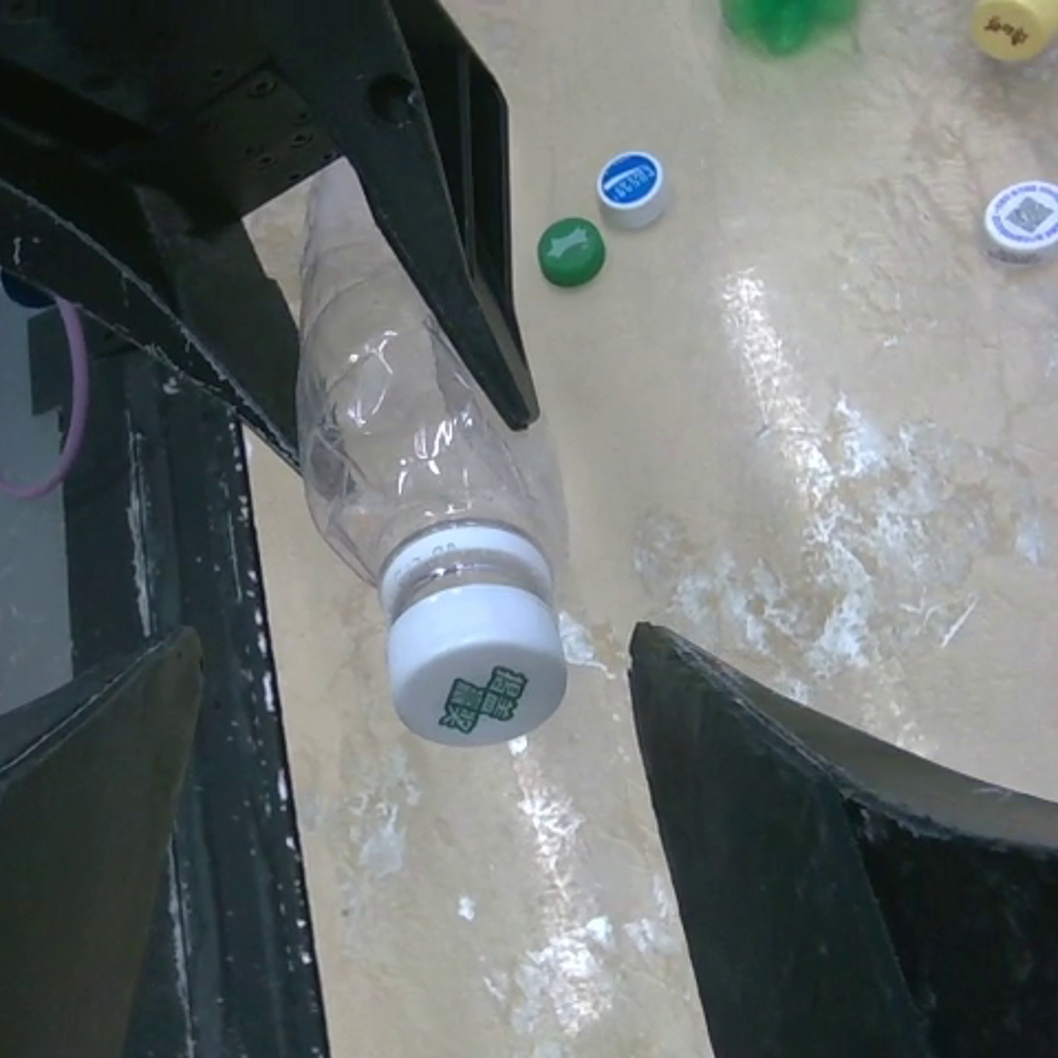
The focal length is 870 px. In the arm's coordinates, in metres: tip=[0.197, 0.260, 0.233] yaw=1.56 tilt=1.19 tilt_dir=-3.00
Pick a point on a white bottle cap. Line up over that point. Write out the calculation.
White bottle cap: at (1030, 219)
Where the gripper would land: (410, 646)
Gap right in the image: about 0.171 m
Gap up in the image: about 0.183 m
Image right, in the arm's axes = (cos(yaw), sin(yaw)) = (cos(1.56), sin(1.56)) = (0.011, 1.000)
Image up, in the arm's axes = (-sin(yaw), cos(yaw)) = (-1.000, 0.011)
Move = gap right * image right + gap up * image up = 0.171 * (0.011, 1.000) + 0.183 * (-1.000, 0.011) = (-0.181, 0.173) m
Goal = tip + move = (0.197, 0.260) + (-0.181, 0.173) = (0.016, 0.433) m
Length of the move = sqrt((-0.181)^2 + 0.173^2) = 0.250 m
Lined up already (within 0.02 m)? 0.250 >= 0.02, so no
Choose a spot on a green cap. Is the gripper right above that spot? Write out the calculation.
Green cap: at (569, 247)
Where the gripper would land: (410, 646)
Gap right in the image: about -0.002 m
Gap up in the image: about 0.211 m
Image right, in the arm's axes = (cos(yaw), sin(yaw)) = (cos(1.56), sin(1.56)) = (0.011, 1.000)
Image up, in the arm's axes = (-sin(yaw), cos(yaw)) = (-1.000, 0.011)
Move = gap right * image right + gap up * image up = -0.002 * (0.011, 1.000) + 0.211 * (-1.000, 0.011) = (-0.211, 0.000) m
Goal = tip + move = (0.197, 0.260) + (-0.211, 0.000) = (-0.014, 0.260) m
Length of the move = sqrt((-0.211)^2 + 0.000^2) = 0.211 m
Lined up (within 0.02 m)? 0.211 >= 0.02, so no
